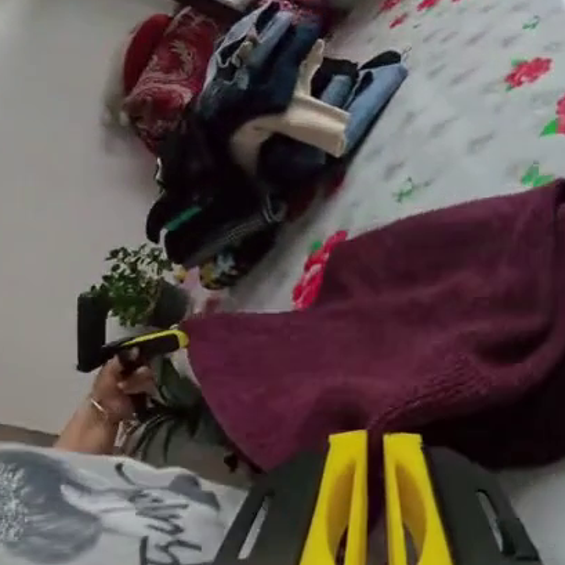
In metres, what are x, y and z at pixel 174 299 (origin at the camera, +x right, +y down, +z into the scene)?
(-0.514, 0.058, 1.894)

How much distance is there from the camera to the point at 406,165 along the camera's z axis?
30.25 inches

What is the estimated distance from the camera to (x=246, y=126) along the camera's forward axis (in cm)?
97.6

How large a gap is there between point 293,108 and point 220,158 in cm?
25.0

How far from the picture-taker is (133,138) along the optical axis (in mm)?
2309

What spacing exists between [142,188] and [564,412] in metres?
2.44

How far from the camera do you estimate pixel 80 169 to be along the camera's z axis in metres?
2.22

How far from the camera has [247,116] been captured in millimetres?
950

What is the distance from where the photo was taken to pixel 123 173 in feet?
7.57

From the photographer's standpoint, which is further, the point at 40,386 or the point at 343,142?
the point at 40,386

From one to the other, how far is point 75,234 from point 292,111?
177.1 cm

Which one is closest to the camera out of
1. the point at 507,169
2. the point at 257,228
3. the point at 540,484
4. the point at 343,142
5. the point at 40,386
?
the point at 540,484

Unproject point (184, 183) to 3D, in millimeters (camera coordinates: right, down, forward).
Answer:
(-274, -288, 1125)

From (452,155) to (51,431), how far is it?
254.6 cm

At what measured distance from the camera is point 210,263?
1400 mm

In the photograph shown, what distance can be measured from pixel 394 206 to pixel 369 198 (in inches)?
4.19

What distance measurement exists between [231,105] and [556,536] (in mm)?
1020

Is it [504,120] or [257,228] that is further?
[257,228]

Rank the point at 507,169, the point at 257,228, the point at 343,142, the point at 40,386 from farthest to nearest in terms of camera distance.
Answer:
1. the point at 40,386
2. the point at 257,228
3. the point at 343,142
4. the point at 507,169

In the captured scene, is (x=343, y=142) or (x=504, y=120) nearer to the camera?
(x=504, y=120)

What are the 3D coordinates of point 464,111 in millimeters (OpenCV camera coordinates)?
(314, -349, 688)

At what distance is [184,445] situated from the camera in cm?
222.0

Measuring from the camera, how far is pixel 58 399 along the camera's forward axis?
2194 mm
